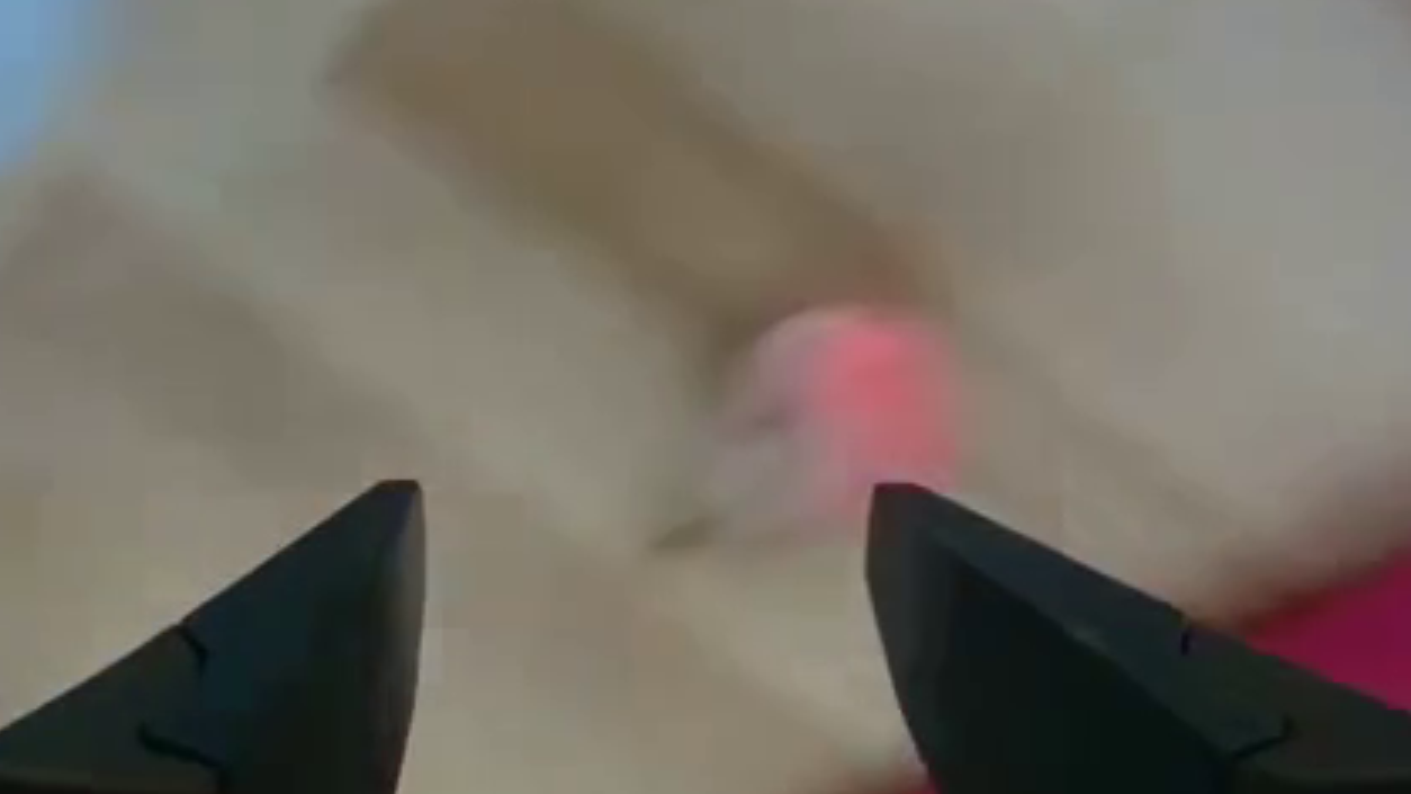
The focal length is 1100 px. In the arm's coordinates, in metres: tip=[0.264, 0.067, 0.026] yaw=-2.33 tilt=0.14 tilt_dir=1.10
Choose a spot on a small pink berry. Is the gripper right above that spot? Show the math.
Small pink berry: pixel (852, 397)
Where the gripper would land: (696, 375)
Gap right in the picture ≈ 0.020 m
Gap up in the picture ≈ -0.003 m
Picture right, in the arm's axes = (cos(yaw), sin(yaw)) = (cos(-2.33), sin(-2.33)) = (-0.688, -0.725)
Picture up, in the arm's axes = (-sin(yaw), cos(yaw)) = (0.725, -0.688)
Move = gap right × picture right + gap up × picture up = 0.020 × (-0.688, -0.725) + (-0.003) × (0.725, -0.688) = (-0.016, -0.012) m
Goal = tip + move = (0.264, 0.067) + (-0.016, -0.012) = (0.248, 0.055) m
Distance to move = √((-0.016)² + (-0.012)²) = 0.02000 m
Lined up (within 0.02 m)? 0.02000 ≥ 0.02, so no
